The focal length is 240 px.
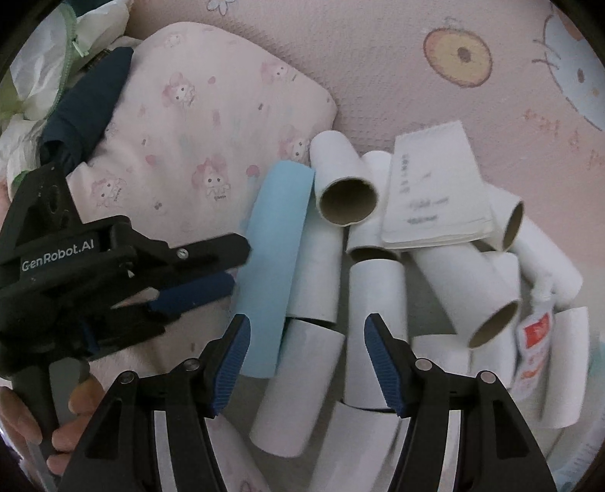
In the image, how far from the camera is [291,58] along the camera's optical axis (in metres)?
0.22

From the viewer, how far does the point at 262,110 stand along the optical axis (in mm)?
193

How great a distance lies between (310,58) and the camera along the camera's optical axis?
0.21 m

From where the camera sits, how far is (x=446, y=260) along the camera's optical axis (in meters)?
0.13

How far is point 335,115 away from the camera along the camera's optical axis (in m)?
0.24

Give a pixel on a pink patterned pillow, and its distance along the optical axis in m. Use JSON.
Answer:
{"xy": [197, 123], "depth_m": 0.166}

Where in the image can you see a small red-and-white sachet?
(533, 342)

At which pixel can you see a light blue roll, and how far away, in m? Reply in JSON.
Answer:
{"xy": [275, 262], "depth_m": 0.157}

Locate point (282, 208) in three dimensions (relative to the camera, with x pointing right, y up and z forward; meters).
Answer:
(-0.015, 0.027, 0.168)

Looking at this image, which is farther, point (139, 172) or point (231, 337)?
point (139, 172)

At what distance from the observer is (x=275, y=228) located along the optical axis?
6.43 inches

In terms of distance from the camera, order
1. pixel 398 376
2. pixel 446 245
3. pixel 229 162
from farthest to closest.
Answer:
pixel 229 162 → pixel 446 245 → pixel 398 376

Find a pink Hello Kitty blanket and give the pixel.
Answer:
(477, 73)

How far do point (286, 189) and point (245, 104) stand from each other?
0.10 meters

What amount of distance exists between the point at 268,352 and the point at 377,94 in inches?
10.29

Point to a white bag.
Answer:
(43, 54)

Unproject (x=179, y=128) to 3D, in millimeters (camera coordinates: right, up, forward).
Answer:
(-100, 97, 158)

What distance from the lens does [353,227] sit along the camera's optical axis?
0.582 feet

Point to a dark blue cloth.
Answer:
(82, 108)

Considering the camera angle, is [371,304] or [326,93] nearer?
[371,304]

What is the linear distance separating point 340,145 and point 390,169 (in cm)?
4.8

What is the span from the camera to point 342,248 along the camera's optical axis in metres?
0.18

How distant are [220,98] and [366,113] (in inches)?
6.00
